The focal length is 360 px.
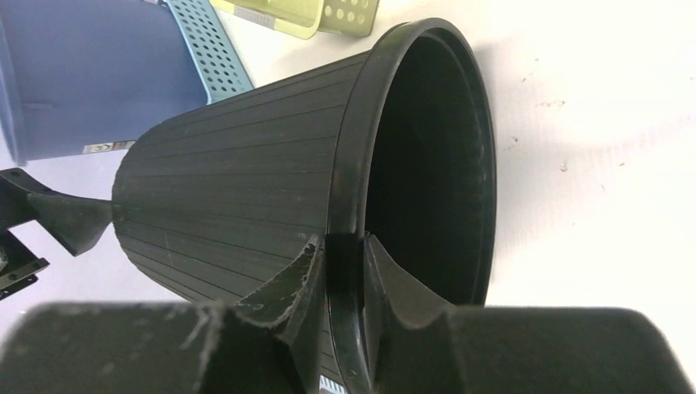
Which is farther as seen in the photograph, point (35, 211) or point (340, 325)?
point (35, 211)

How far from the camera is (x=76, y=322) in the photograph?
0.105 feet

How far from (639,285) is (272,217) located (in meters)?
0.267

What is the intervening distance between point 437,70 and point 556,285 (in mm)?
202

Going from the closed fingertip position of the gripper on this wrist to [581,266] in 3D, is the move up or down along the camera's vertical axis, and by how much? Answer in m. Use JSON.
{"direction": "down", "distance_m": 0.041}

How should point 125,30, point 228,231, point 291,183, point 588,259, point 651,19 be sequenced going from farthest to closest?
point 125,30 → point 588,259 → point 651,19 → point 228,231 → point 291,183

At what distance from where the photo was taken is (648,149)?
0.778 ft

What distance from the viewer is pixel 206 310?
0.109 feet

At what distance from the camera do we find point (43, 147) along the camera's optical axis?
0.417 meters

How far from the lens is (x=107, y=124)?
0.449 meters

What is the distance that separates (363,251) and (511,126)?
21.9 centimetres

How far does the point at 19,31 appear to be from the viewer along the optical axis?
1.220 feet

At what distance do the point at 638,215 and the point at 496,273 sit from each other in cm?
11.8

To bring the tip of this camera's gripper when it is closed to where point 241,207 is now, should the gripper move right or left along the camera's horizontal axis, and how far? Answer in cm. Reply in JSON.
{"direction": "left", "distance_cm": 5.5}

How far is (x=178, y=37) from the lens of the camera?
496mm

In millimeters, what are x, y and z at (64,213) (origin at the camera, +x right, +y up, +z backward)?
(-244, -18, -300)

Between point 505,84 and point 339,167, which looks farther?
point 505,84

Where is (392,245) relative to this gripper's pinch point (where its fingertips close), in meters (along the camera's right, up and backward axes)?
(0.039, -0.027, -0.150)

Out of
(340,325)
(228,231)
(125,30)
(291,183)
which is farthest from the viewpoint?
(125,30)

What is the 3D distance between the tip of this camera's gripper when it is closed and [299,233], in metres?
0.022

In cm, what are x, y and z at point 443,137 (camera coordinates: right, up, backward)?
(7.7, 4.4, -28.5)

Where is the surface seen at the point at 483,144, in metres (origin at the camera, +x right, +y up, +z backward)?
(0.107, 0.038, -0.282)

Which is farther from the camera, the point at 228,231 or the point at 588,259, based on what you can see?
the point at 588,259

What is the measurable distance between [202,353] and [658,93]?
11.93 inches

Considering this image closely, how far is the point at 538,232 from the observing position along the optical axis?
0.959ft

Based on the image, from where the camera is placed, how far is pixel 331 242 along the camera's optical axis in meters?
0.138

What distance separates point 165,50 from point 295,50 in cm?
18.5
